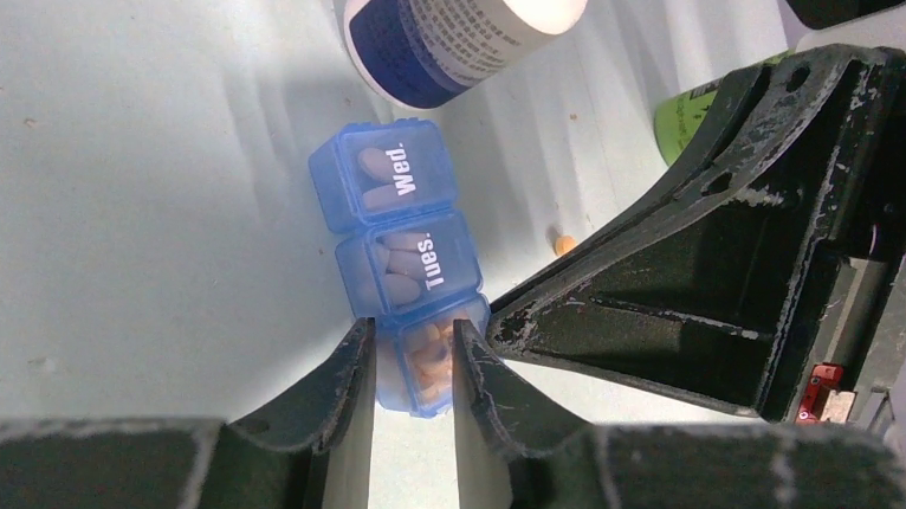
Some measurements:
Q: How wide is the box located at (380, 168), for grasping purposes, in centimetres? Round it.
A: Probably around 3 centimetres.
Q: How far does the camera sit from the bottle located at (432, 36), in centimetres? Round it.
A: The bottle located at (432, 36) sits about 15 centimetres away.
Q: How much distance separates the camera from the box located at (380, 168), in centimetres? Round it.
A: Its depth is about 15 centimetres.
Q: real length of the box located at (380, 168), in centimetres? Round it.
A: Roughly 4 centimetres at its longest.
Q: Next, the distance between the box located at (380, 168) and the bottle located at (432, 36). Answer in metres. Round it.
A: ~0.04 metres
